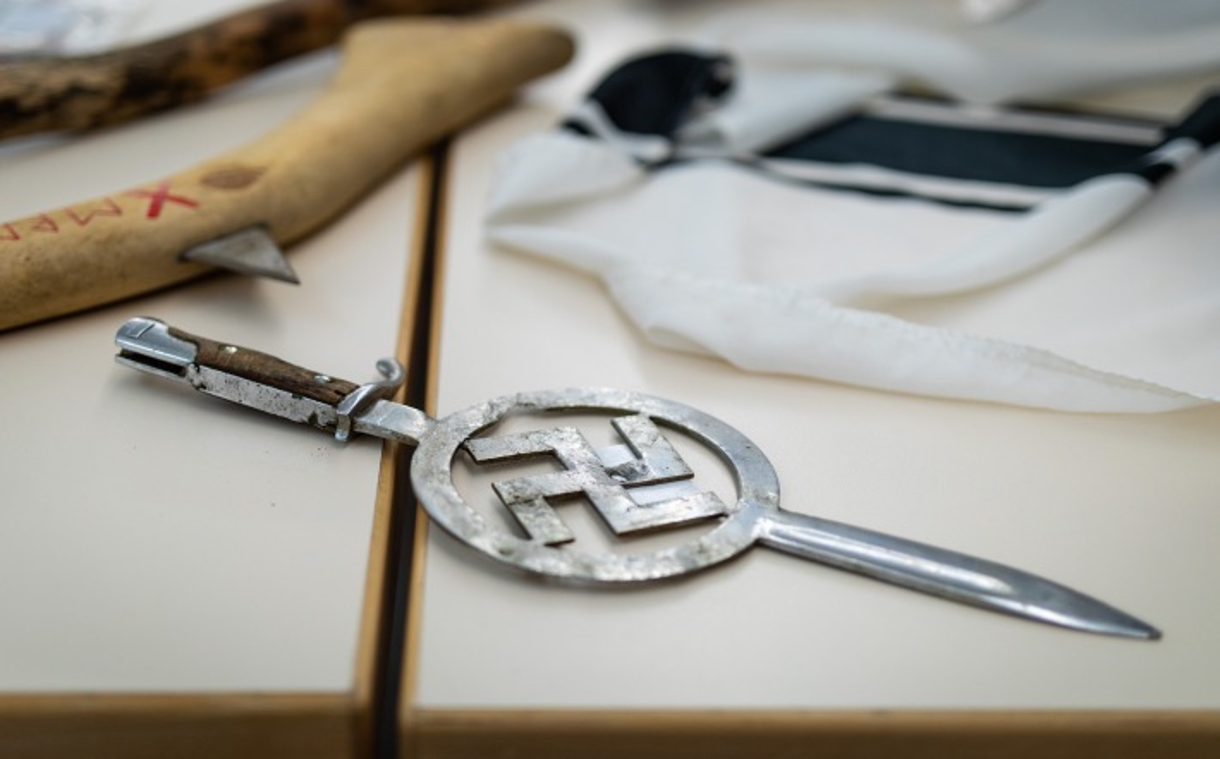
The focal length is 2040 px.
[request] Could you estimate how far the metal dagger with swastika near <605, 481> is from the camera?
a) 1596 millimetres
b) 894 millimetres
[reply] b) 894 millimetres
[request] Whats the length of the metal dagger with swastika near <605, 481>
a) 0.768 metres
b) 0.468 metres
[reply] b) 0.468 metres
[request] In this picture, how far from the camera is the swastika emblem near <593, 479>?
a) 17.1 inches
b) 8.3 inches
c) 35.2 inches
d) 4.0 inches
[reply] c) 35.2 inches
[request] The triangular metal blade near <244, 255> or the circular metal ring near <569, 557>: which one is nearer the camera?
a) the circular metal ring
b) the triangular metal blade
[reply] a) the circular metal ring
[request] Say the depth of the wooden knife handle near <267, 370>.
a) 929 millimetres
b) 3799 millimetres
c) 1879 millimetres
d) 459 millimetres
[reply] a) 929 millimetres
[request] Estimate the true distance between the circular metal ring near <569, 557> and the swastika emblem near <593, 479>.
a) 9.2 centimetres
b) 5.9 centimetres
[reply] b) 5.9 centimetres
